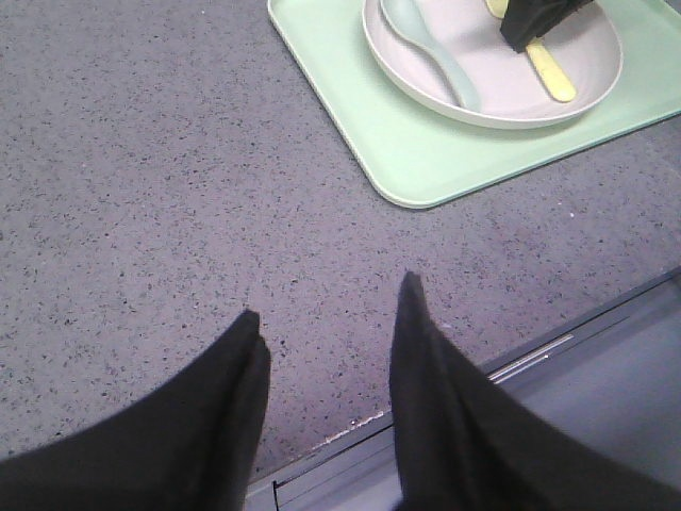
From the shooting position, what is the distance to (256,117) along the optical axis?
0.415m

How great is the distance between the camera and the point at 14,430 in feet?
0.922

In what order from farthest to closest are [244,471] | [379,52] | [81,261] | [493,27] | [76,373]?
[493,27] > [379,52] > [81,261] > [76,373] > [244,471]

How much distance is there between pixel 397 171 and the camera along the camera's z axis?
1.292 ft

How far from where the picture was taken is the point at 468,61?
46.6 cm

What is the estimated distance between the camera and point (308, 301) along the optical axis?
0.336 m

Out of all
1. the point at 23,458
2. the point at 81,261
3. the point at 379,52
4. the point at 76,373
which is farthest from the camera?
the point at 379,52

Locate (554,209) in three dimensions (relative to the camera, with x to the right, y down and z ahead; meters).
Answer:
(0.159, -0.017, 0.391)

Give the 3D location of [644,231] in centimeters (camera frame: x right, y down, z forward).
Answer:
(22.3, 0.0, 38.8)

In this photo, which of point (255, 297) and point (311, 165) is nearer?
point (255, 297)

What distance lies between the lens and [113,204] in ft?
1.186

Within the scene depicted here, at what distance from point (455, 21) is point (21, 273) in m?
0.414

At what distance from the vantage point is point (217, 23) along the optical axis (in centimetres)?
47.1

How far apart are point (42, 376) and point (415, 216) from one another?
25.4 centimetres

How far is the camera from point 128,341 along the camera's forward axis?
0.312 meters

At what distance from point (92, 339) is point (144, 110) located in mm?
187

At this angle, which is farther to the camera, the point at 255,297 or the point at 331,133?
the point at 331,133

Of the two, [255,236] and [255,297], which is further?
[255,236]

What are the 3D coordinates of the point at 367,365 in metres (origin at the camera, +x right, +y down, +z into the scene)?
(0.016, 0.081, 0.317)

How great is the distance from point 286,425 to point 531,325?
0.168 m

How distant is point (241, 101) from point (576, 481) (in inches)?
15.73

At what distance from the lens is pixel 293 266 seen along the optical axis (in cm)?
34.8

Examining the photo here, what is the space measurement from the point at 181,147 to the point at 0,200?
124mm
